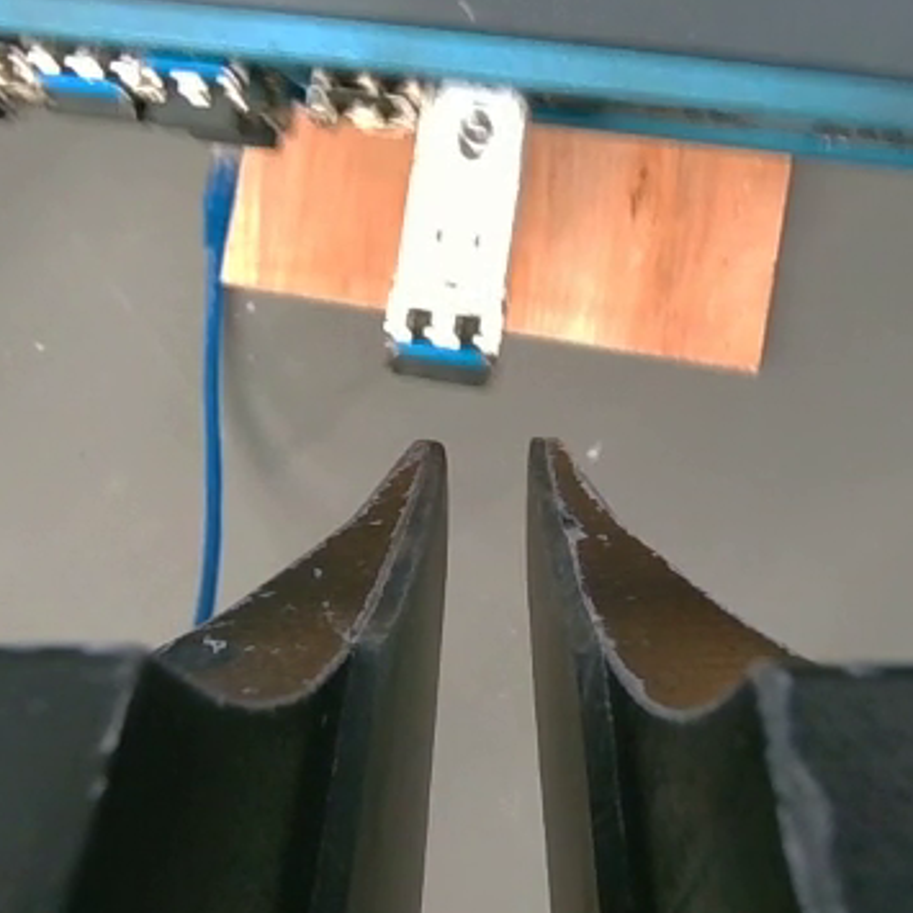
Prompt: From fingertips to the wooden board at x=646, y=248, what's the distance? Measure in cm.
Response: 26.9 cm

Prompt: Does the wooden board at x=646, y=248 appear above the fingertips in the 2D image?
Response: yes

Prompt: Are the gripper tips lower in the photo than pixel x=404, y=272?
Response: yes

